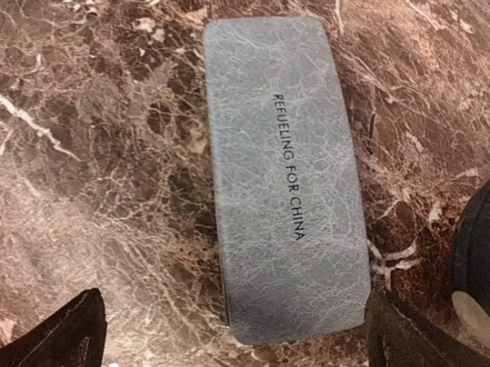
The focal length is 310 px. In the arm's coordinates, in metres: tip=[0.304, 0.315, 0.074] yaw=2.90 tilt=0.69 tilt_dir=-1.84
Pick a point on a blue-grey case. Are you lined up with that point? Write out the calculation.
Blue-grey case: at (284, 176)
Spot straight below the gripper: (233, 294)
Offset right in the picture ≈ 0.022 m
Offset up in the picture ≈ 0.051 m
Picture right, in the arm's axes = (cos(yaw), sin(yaw)) = (cos(2.90), sin(2.90)) = (-0.971, 0.239)
Picture up, in the arm's axes = (-sin(yaw), cos(yaw)) = (-0.239, -0.971)
Move = offset right · picture right + offset up · picture up = 0.022 · (-0.971, 0.239) + 0.051 · (-0.239, -0.971) = (-0.034, -0.044) m
Goal = tip + move = (0.304, 0.315) + (-0.034, -0.044) = (0.270, 0.271) m
Length of the move = √((-0.034)² + (-0.044)²) = 0.056 m
Lined up (within 0.02 m)? 0.056 ≥ 0.02, so no
